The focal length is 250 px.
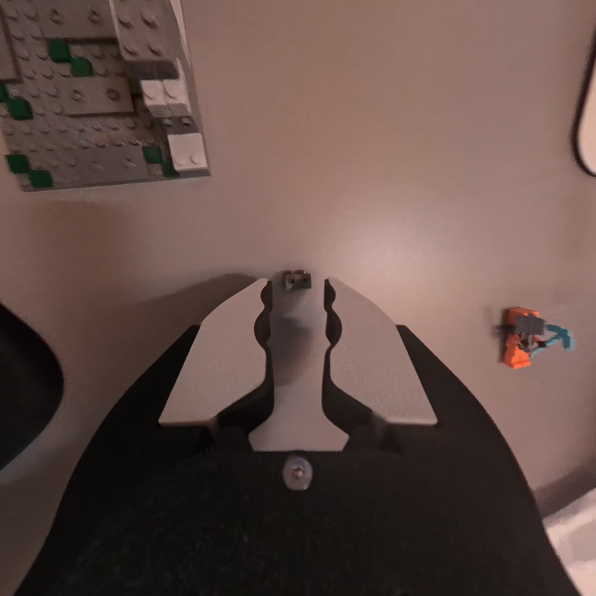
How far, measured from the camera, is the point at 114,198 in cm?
14.0

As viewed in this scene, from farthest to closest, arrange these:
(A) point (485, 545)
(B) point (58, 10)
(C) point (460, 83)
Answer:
1. (C) point (460, 83)
2. (B) point (58, 10)
3. (A) point (485, 545)

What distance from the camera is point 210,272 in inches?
6.07

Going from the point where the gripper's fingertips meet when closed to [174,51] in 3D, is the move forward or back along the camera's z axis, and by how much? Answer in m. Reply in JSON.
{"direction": "back", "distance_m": 0.047}

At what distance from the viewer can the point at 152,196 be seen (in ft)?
0.468

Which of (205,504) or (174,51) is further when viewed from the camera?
(174,51)

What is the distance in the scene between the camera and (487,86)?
158mm

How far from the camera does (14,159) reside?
0.416ft

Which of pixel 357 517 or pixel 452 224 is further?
pixel 452 224

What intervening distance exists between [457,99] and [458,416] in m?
0.190

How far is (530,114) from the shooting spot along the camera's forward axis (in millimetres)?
165

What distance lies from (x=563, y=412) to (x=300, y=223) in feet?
0.902

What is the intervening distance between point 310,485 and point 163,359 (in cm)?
5.7

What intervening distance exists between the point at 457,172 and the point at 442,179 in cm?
1.1

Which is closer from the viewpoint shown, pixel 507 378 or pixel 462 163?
pixel 462 163

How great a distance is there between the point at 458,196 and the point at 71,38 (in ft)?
0.758

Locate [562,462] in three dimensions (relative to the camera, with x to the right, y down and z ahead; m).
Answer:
(0.237, 0.148, 0.224)

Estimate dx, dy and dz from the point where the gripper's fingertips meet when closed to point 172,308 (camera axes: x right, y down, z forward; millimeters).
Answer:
(-78, 15, 11)

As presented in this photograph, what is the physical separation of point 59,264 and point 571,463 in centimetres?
42.6

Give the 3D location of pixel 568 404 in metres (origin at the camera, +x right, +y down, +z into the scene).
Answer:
(0.231, 0.091, 0.214)

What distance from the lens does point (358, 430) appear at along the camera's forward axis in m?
0.060

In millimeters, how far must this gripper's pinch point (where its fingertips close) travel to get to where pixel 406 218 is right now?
87

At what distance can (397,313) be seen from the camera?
0.177m

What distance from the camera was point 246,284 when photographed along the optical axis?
6.25 inches

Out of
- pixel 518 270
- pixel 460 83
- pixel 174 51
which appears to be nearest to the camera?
pixel 174 51

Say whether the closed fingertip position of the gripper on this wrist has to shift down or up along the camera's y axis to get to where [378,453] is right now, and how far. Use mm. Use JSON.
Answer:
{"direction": "down", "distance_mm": 41}

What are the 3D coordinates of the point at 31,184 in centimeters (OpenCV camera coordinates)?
(-14.0, -6.0, 13.1)
